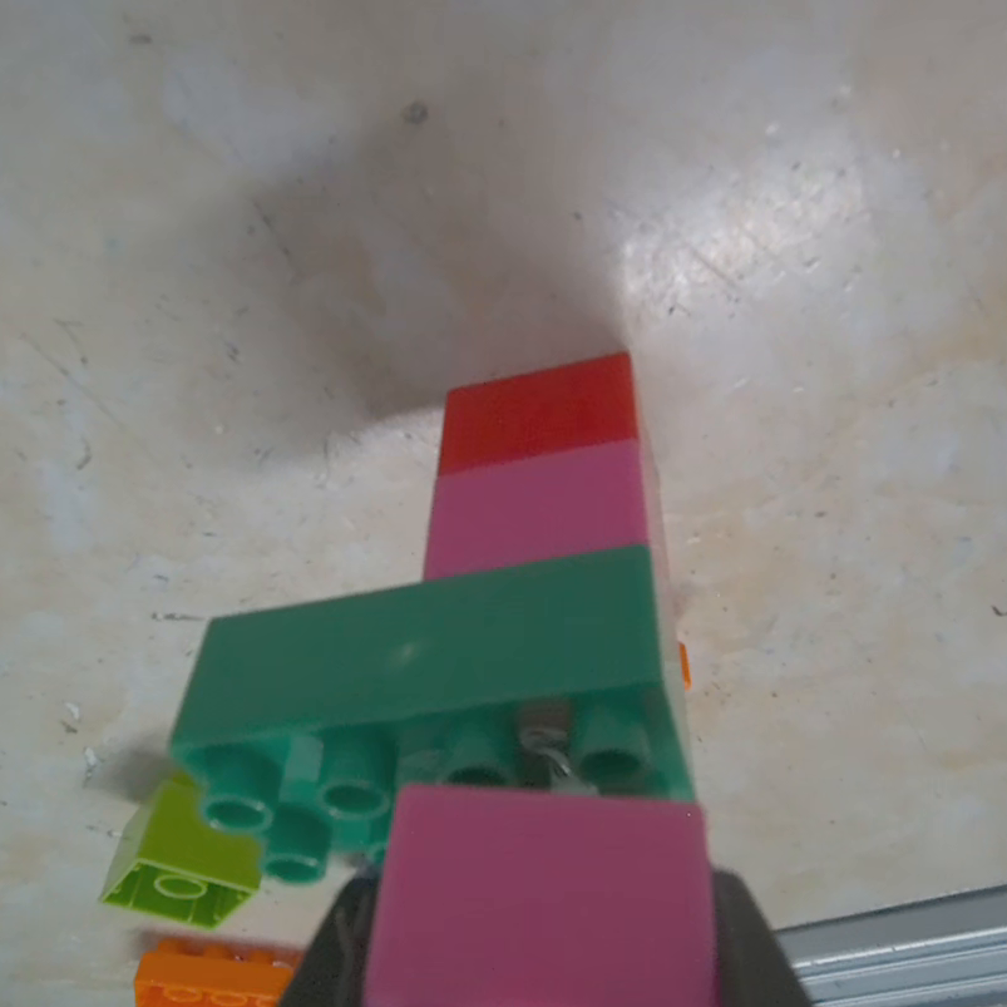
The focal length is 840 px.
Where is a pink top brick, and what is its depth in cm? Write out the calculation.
Location: (543, 922)
Endpoints: (370, 951), (714, 951)
Apparent size = 714 - 370 = 344 px
Real size ~ 2.9 cm
Distance = focal length * real size / apparent size = 840 * 2.9 / 344 = 7.1 cm
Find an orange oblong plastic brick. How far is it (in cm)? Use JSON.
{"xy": [201, 980], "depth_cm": 26.5}
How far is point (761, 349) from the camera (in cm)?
13.6
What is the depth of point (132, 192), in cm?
12.4
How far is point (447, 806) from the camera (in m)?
0.08
